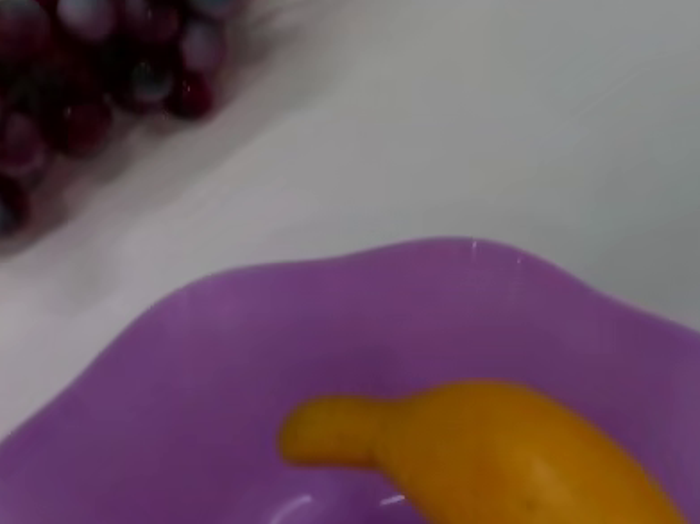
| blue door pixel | Blue door not found. |
| the spot at (308, 326) depth estimate | 0.280m. |
| the plate at (179, 414) observed depth | 0.277m. |
